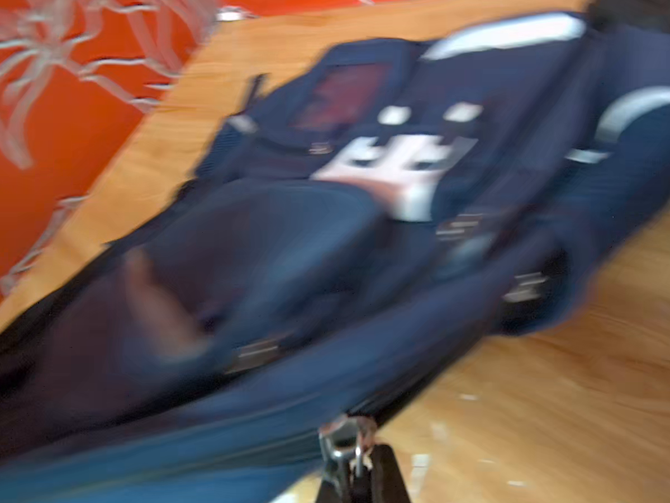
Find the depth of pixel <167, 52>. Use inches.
Roughly 28.3 in from the viewpoint.
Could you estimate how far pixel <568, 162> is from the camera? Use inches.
Maybe 6.8 in.
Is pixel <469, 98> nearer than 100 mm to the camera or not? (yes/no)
no
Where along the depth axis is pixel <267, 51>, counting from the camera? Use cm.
58.9 cm from the camera.
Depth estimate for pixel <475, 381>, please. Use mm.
I'd estimate 232 mm.
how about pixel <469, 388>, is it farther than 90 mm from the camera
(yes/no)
yes
